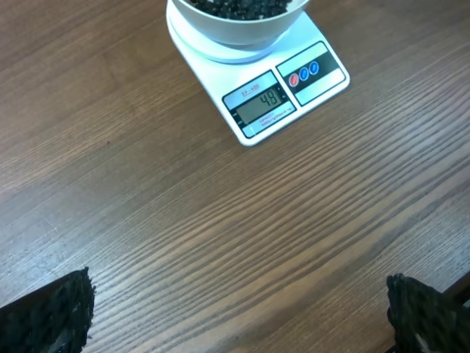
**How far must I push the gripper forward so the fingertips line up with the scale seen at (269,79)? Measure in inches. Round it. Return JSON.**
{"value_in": 12}

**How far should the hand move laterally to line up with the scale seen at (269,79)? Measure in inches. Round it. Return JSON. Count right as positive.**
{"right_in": 1}

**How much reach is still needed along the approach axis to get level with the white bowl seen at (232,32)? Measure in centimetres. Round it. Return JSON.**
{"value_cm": 25}

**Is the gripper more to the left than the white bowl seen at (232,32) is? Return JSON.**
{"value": false}

